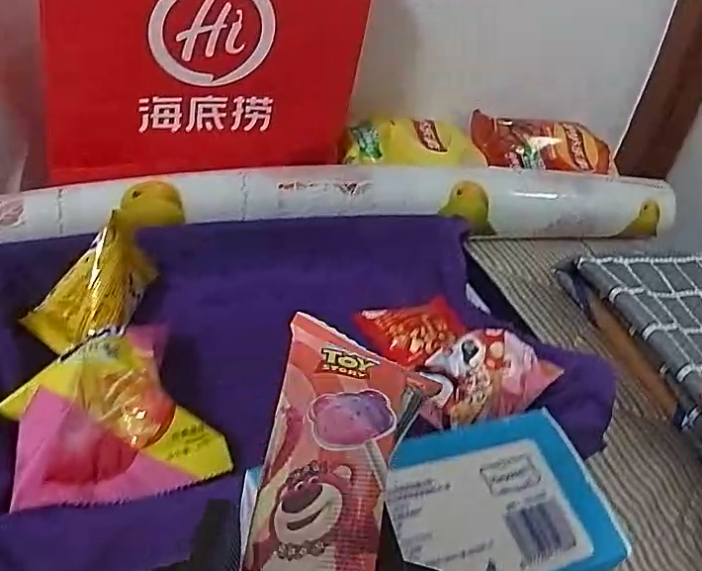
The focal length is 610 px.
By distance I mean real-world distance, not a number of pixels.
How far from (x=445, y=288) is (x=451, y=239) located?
0.037m

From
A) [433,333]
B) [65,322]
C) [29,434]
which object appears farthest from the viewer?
[433,333]

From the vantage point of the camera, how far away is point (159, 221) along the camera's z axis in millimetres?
377

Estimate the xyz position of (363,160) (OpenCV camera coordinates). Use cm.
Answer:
(1.1, -10.4, 50.3)

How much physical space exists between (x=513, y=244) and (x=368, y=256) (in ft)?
0.546

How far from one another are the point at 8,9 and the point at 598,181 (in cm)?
53.8

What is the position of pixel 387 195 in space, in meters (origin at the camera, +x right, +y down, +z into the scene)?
(0.027, -0.066, 0.446)

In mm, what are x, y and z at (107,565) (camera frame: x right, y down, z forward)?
(-101, 115, 219)

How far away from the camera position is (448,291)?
16.61 inches

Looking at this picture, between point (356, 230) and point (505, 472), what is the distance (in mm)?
231

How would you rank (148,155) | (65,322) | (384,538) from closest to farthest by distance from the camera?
(384,538) < (65,322) < (148,155)

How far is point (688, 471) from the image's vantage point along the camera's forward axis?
1.166 feet

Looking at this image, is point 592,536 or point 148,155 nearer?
point 592,536

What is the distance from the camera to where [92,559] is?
21.4 cm

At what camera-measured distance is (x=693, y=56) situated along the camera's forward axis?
62.9cm

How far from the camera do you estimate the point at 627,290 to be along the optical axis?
0.442m

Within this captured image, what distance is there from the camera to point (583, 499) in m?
0.247

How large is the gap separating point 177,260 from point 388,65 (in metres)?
0.303

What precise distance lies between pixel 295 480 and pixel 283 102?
1.197 feet

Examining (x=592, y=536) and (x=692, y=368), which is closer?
(x=592, y=536)

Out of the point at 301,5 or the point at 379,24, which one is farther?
the point at 379,24

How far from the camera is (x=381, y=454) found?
0.104 meters

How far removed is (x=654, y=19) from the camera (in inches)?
24.65
